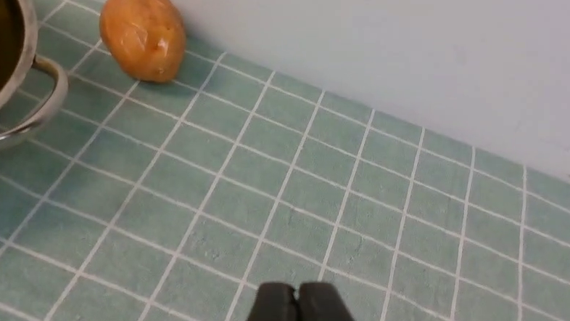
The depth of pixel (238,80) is 22.8 inches.
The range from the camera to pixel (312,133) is 22.0 inches.
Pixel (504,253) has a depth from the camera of 20.6 inches.
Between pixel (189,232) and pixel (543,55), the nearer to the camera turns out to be pixel (189,232).
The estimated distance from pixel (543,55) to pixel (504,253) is 6.3 inches.
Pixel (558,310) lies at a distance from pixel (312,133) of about 9.2 inches.
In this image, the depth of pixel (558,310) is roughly 19.6 inches.
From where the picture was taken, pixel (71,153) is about 18.7 inches away.
